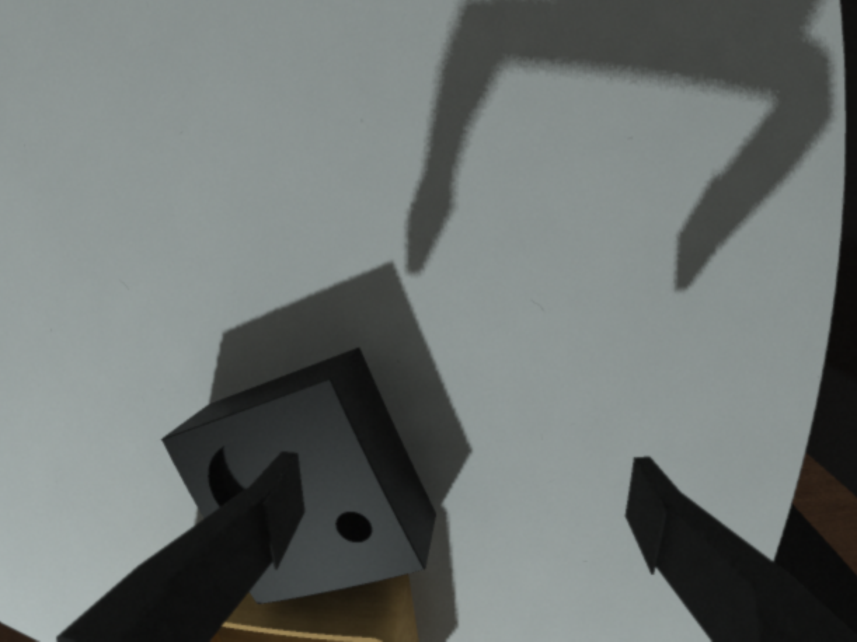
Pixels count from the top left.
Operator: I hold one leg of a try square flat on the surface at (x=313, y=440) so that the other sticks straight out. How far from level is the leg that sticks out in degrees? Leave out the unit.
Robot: 90
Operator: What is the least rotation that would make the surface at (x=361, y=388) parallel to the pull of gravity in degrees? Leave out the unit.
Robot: 0
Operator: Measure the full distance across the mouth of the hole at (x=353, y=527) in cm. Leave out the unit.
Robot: 1.2
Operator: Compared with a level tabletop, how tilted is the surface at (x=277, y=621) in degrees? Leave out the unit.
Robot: 89
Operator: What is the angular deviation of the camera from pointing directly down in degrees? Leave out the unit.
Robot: 13
